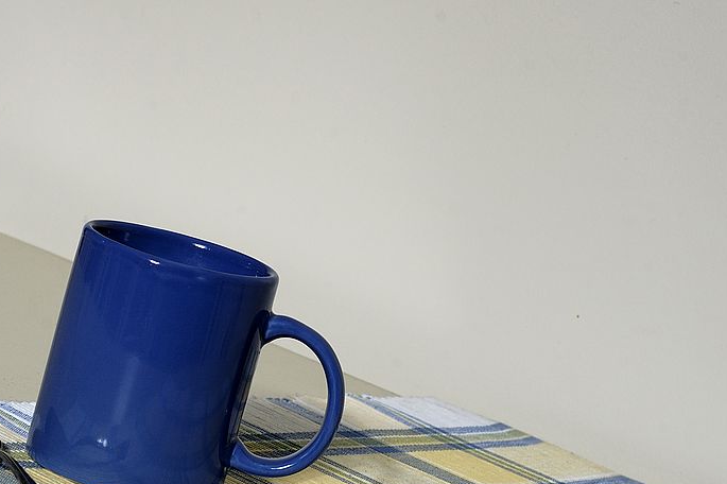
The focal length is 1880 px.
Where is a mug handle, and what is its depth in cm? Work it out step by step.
Position in the image: (328, 418)
Endpoints: (279, 476), (315, 331)
Apparent span = √((315 − 279)² + (476 − 331)²) = 149 px
Physical span ≈ 6.4 cm
Depth = focal length × physical span ÷ apparent span = 1880 × 6.4 ÷ 149 = 80.8 cm
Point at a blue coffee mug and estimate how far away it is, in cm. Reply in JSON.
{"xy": [163, 367], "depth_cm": 77.2}
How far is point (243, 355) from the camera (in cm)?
79.4
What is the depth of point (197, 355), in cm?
77.6
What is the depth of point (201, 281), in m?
0.768
